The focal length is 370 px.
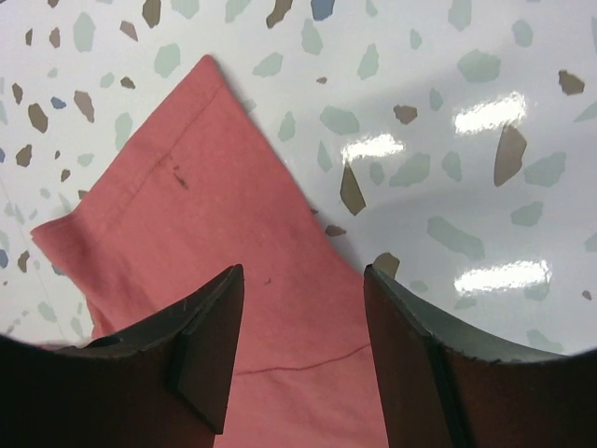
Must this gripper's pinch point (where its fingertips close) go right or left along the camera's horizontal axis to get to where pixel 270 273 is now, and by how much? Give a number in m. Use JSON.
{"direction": "left", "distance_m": 0.020}

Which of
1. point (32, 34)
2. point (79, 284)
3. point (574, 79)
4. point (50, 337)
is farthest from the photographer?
point (50, 337)

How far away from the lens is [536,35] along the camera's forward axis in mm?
153

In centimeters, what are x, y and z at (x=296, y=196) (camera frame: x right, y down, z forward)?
(-0.5, -1.8, 19.9)

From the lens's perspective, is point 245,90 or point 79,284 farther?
point 79,284

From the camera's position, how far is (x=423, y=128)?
0.570ft

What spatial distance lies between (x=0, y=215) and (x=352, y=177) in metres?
0.261

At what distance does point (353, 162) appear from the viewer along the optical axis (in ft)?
0.613

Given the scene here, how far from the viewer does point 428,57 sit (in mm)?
166

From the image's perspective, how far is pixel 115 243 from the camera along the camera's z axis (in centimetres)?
24.2

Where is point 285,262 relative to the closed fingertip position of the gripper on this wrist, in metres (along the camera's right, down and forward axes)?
(-0.010, 0.001, 0.061)

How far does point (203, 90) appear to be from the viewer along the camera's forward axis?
0.652 feet

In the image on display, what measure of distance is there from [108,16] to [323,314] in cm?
20.9

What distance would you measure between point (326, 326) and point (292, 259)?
0.044m

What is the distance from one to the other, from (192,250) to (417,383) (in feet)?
0.580

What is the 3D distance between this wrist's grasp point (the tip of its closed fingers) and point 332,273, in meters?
0.057

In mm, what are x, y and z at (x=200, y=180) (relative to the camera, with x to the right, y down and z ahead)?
(-62, -29, 213)

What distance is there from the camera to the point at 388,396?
10.4cm

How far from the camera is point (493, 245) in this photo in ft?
0.581

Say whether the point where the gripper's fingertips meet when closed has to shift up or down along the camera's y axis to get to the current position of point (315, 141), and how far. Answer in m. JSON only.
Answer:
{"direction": "up", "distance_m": 0.063}

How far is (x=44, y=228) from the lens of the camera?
0.776 feet

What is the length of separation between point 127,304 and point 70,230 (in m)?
0.064

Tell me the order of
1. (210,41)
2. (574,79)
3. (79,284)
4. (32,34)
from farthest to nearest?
1. (79,284)
2. (32,34)
3. (210,41)
4. (574,79)

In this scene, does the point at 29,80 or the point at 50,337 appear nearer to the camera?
the point at 29,80

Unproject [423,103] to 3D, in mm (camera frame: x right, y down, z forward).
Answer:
(55, -59, 171)

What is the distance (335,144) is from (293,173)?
0.027 metres

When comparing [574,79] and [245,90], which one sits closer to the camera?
[574,79]
